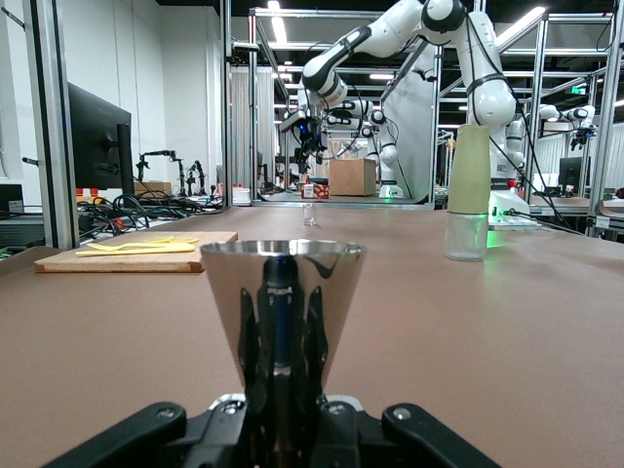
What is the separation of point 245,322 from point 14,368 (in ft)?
0.927

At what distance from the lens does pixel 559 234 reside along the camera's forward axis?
1011mm

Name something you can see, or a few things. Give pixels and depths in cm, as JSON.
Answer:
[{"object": "cup", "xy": [283, 293], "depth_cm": 8.3}]

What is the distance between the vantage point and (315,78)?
45.26 inches

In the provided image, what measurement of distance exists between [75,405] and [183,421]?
0.548 ft

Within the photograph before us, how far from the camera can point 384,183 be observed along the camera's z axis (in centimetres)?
320.1

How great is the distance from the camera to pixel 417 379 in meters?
0.261

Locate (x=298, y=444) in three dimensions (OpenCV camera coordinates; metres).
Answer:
(-0.004, 0.053, 0.097)

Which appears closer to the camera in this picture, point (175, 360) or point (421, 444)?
point (421, 444)

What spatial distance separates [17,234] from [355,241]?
26.53 inches

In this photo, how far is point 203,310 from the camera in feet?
1.301

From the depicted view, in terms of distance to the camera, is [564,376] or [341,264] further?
[564,376]

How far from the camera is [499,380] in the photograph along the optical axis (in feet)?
0.855

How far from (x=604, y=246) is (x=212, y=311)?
0.848 m

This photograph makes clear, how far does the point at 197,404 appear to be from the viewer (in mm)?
229

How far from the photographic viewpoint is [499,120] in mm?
909

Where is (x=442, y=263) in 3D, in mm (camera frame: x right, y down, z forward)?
(213, 43, 634)

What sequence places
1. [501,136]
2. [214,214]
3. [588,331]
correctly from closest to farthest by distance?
[588,331] → [501,136] → [214,214]
